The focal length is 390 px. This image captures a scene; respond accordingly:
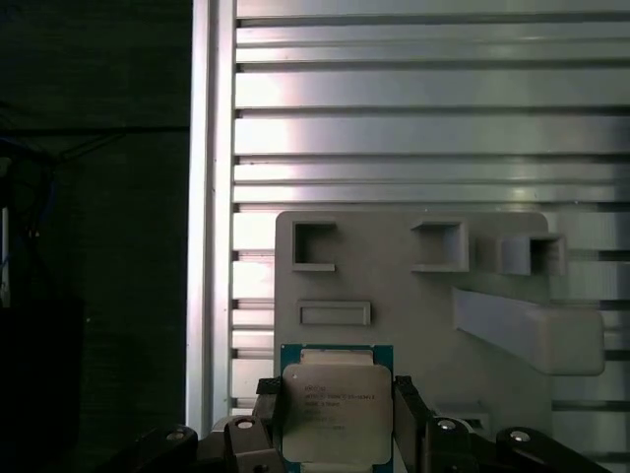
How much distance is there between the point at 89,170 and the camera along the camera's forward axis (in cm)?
120.4

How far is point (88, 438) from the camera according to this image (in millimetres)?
1146

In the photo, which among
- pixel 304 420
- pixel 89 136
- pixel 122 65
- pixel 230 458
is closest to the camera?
pixel 230 458

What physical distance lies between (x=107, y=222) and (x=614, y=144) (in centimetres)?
123.8

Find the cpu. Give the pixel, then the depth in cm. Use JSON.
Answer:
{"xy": [334, 417], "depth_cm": 15.0}

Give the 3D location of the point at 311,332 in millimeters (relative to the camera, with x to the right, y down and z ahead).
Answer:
(-1, 73, 309)

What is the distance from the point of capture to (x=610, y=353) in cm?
30.8

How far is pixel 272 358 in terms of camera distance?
1.044 feet

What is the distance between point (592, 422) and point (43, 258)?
137.2 cm

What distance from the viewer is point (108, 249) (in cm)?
118.3

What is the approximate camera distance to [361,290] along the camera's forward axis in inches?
12.23

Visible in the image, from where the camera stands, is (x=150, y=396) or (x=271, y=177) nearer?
(x=271, y=177)

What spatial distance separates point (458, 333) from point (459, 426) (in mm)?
211

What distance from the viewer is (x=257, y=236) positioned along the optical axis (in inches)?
12.76

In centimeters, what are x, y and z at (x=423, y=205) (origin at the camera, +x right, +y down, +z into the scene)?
(9.1, -2.9, 32.1)

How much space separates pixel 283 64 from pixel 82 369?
1187 mm

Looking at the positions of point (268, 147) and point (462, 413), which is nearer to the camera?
point (462, 413)

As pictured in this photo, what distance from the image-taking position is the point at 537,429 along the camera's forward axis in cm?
30.1
